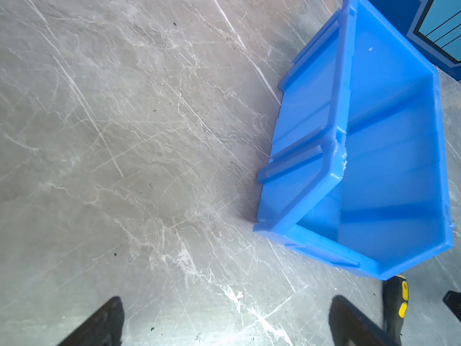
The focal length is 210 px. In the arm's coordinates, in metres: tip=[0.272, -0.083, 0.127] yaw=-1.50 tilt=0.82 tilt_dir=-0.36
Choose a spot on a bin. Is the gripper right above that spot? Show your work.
Bin: pixel (355, 207)
Spot straight below the gripper: (175, 278)
Offset right in the image ≈ 0.224 m
Offset up in the image ≈ 0.073 m
Image right, in the arm's axes = (cos(yaw), sin(yaw)) = (cos(-1.50), sin(-1.50)) = (0.071, -0.997)
Image up, in the arm's axes = (-sin(yaw), cos(yaw)) = (0.997, 0.071)
Move = offset right · image right + offset up · image up = 0.224 · (0.071, -0.997) + 0.073 · (0.997, 0.071) = (0.089, -0.218) m
New position = tip + move = (0.272, -0.083) + (0.089, -0.218) = (0.361, -0.301) m
Length of the move = √(0.089² + (-0.218)²) = 0.235 m
Lined up (within 0.02 m)? 0.235 ≥ 0.02, so no
